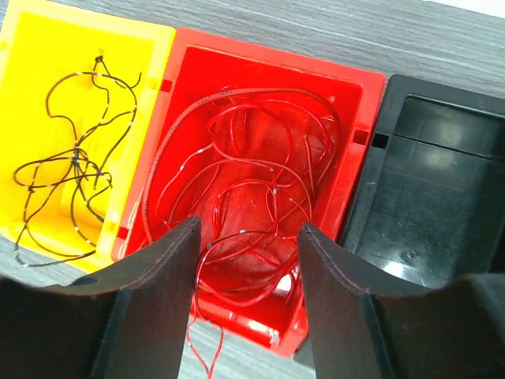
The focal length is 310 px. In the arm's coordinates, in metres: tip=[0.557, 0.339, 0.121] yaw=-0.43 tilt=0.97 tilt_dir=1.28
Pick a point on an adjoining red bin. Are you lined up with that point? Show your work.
Adjoining red bin: at (207, 63)
Spot straight below the gripper: (273, 222)
Error right in the picture ≈ -0.030 m
Error up in the picture ≈ 0.093 m
Picture right, in the arm's axes = (cos(yaw), sin(yaw)) = (cos(-0.43), sin(-0.43)) = (0.909, -0.417)
Picture up, in the arm's axes = (-sin(yaw), cos(yaw)) = (0.417, 0.909)
Move = error right × picture right + error up × picture up = -0.030 × (0.909, -0.417) + 0.093 × (0.417, 0.909) = (0.012, 0.097) m
New position = tip + move = (0.557, 0.339) + (0.012, 0.097) = (0.569, 0.436) m
Length of the move = √(0.012² + 0.097²) = 0.098 m
Lined up (within 0.02 m)? 0.098 ≥ 0.02, so no
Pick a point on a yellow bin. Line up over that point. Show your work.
Yellow bin: at (51, 41)
Spot straight below the gripper: (273, 222)
Error right in the picture ≈ -0.149 m
Error up in the picture ≈ 0.126 m
Picture right, in the arm's axes = (cos(yaw), sin(yaw)) = (cos(-0.43), sin(-0.43)) = (0.909, -0.417)
Picture up, in the arm's axes = (-sin(yaw), cos(yaw)) = (0.417, 0.909)
Move = error right × picture right + error up × picture up = -0.149 × (0.909, -0.417) + 0.126 × (0.417, 0.909) = (-0.083, 0.177) m
New position = tip + move = (0.557, 0.339) + (-0.083, 0.177) = (0.474, 0.516) m
Length of the move = √((-0.083)² + 0.177²) = 0.195 m
Lined up already (within 0.02 m)? 0.195 ≥ 0.02, so no
